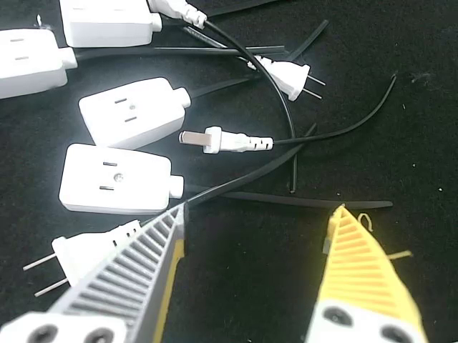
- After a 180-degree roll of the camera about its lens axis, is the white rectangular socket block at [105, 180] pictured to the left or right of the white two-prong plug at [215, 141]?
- Right
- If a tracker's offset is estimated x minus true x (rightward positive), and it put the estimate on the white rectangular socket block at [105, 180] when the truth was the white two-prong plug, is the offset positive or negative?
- Negative
